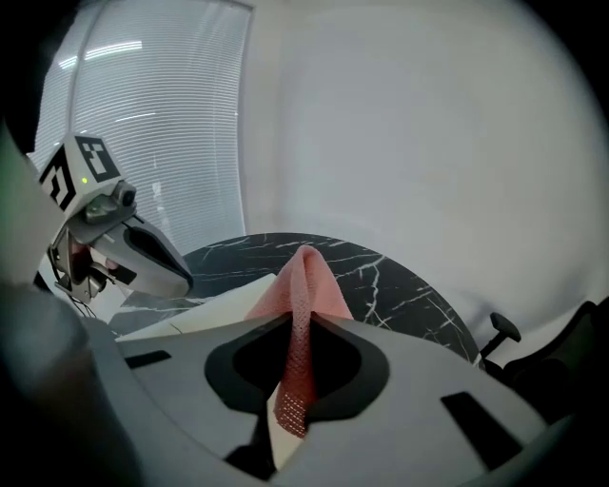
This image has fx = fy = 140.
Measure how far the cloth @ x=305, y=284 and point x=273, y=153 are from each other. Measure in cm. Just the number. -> 120.2
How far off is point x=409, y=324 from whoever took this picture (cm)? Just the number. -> 22.7
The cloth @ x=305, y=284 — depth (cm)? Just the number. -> 11.2
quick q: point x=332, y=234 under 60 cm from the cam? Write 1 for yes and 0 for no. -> 0
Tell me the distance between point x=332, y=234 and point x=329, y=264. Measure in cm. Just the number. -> 52.3
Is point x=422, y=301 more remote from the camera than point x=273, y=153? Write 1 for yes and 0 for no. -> 0
